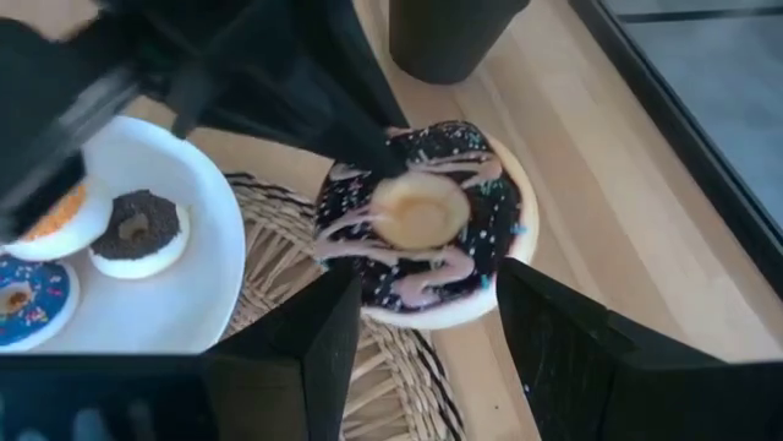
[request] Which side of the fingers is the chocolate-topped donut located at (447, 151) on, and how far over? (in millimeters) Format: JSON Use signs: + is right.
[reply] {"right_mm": 9}
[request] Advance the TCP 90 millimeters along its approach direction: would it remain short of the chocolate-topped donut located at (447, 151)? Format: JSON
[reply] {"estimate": false}
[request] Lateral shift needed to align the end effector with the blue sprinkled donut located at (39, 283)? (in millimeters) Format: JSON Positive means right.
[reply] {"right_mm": -180}
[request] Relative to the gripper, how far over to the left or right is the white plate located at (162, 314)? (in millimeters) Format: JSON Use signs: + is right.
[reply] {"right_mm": -134}
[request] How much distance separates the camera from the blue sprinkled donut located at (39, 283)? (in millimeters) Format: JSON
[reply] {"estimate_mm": 190}
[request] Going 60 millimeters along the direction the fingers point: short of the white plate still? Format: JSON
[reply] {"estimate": true}
